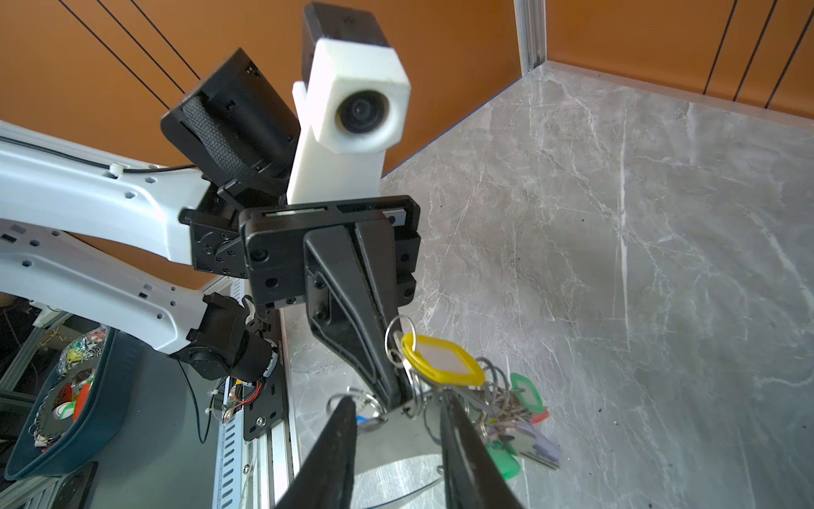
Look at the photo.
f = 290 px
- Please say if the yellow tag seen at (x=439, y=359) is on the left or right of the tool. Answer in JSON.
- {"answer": "right"}
